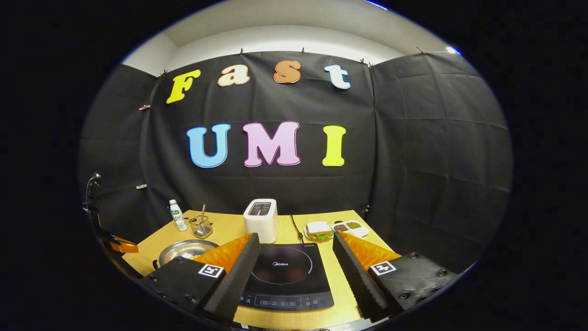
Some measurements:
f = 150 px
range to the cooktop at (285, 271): 35.6 cm
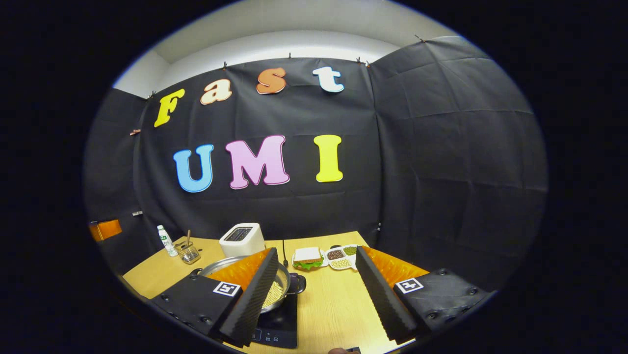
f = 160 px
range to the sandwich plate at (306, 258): 51.8 cm
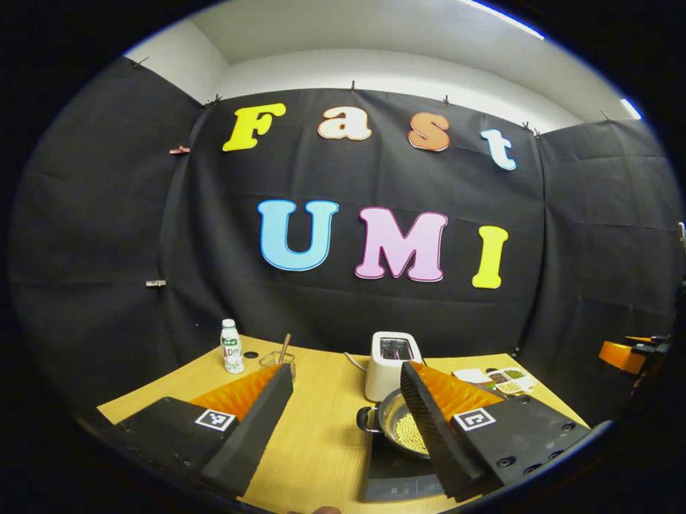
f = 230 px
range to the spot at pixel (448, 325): 87.5 cm
